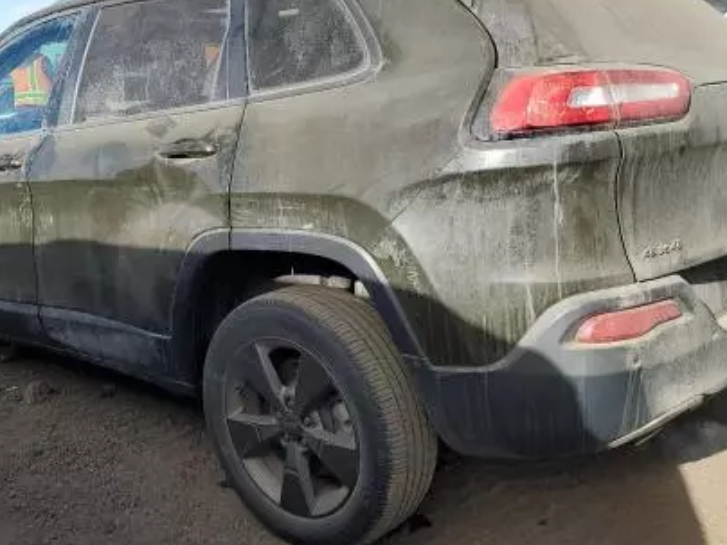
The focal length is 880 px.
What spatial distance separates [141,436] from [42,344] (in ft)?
1.85

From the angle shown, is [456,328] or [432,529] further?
[432,529]

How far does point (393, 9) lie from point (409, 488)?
1.32 metres

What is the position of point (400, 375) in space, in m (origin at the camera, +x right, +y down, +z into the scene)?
(0.10, 0.28, 2.45)

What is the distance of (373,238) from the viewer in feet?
7.66

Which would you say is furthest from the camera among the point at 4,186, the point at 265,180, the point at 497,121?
the point at 4,186

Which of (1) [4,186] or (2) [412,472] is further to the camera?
(1) [4,186]

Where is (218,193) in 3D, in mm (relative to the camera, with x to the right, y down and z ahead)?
(-446, -244, 2676)

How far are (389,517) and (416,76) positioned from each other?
1208 millimetres

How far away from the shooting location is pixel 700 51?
103 inches

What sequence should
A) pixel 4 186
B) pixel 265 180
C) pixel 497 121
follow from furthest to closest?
pixel 4 186
pixel 265 180
pixel 497 121

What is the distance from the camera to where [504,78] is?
2198mm

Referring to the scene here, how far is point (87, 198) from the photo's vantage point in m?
3.12

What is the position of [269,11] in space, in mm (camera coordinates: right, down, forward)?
(-296, -817, 2715)

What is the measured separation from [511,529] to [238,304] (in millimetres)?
1124

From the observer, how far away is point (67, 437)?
143 inches

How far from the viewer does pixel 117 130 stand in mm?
3032

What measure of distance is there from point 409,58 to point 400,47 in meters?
0.05

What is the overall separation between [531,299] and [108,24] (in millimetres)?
1978

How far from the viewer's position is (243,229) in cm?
262

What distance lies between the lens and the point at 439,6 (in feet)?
7.76

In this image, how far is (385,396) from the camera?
2405 millimetres

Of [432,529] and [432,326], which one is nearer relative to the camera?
[432,326]
